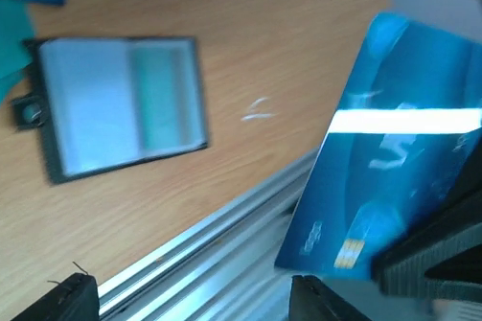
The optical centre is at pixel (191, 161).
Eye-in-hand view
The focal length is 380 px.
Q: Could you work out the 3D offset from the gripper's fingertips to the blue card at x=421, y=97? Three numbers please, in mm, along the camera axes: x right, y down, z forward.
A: (65, -52, 12)
